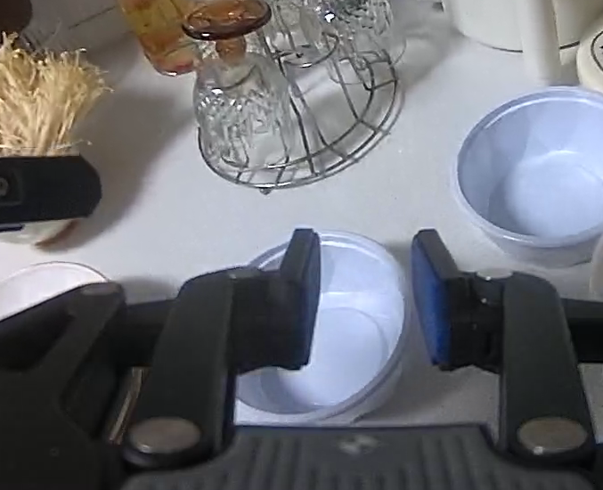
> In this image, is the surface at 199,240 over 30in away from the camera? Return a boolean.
False
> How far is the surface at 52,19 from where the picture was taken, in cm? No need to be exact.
Close to 66cm.
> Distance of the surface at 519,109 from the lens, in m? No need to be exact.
It's roughly 0.39m from the lens.
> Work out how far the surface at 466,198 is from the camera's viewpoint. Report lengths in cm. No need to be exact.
About 37cm.
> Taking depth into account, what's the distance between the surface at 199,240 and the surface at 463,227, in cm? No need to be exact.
approx 19cm
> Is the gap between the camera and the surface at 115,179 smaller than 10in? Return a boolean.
False
